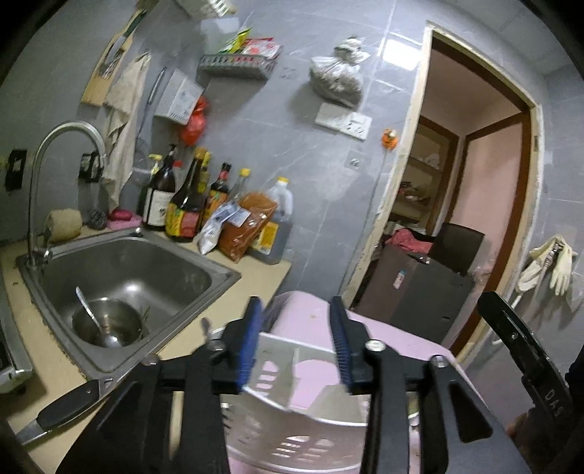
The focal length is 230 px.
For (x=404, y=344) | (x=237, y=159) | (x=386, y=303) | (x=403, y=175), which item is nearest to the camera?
(x=404, y=344)

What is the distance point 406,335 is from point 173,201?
70.8 cm

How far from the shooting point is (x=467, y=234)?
113.5cm

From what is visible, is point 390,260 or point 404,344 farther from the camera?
point 390,260

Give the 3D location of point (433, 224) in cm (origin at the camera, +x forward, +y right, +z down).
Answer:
(172.1, 126.1, -19.5)

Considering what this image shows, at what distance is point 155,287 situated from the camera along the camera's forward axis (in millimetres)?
518

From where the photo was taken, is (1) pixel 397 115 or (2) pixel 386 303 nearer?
(1) pixel 397 115

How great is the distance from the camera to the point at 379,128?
2.047ft

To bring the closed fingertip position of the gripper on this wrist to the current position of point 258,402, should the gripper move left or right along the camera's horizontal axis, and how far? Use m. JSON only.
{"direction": "left", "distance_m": 0.020}

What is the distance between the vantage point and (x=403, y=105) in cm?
59.2

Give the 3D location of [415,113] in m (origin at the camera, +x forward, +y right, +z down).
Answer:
(0.599, 0.432, -0.466)

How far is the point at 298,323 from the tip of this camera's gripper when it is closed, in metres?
0.30

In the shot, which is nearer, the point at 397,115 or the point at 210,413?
the point at 210,413

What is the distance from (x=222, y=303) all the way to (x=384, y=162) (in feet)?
2.04

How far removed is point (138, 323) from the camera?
1.238 feet

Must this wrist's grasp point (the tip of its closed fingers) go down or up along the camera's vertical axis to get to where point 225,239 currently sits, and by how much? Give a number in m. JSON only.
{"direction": "up", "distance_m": 0.055}

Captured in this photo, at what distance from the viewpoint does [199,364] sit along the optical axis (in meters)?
0.07

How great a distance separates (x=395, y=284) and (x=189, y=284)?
1.09m

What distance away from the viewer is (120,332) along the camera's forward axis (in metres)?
0.36

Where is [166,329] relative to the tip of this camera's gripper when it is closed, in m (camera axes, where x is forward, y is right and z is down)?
(0.136, -0.179, 0.083)

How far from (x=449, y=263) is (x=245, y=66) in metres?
1.54

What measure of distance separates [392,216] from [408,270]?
0.89m

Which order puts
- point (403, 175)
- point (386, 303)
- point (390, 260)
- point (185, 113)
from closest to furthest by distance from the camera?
point (185, 113), point (386, 303), point (390, 260), point (403, 175)

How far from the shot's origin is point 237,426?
0.12m

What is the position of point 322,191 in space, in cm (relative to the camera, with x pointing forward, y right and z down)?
(69.5, 9.3, -17.2)

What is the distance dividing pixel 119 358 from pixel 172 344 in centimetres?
8.1

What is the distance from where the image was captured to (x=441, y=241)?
1401 mm
